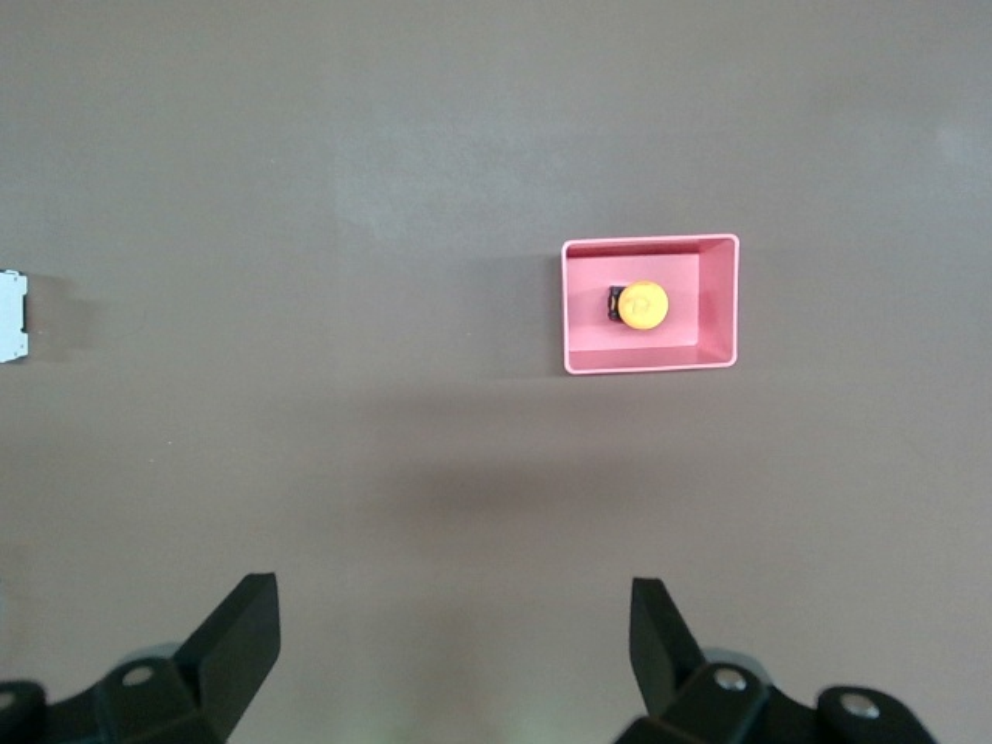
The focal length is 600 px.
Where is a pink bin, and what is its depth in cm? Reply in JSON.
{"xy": [693, 267], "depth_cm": 55.3}
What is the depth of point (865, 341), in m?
0.57
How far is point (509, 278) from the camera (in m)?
0.55
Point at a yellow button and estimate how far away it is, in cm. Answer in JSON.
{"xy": [642, 303], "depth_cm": 47.6}
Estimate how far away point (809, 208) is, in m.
0.55
